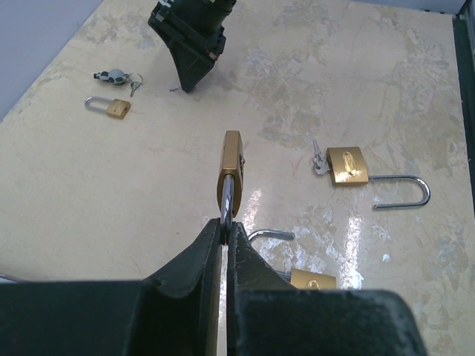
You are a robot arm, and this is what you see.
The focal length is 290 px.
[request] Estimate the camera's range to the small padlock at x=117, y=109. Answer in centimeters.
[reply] 44.5
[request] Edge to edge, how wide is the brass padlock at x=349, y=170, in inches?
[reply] 1.9
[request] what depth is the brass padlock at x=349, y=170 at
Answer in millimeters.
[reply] 382
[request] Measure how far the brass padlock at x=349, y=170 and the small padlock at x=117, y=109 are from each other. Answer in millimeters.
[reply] 354
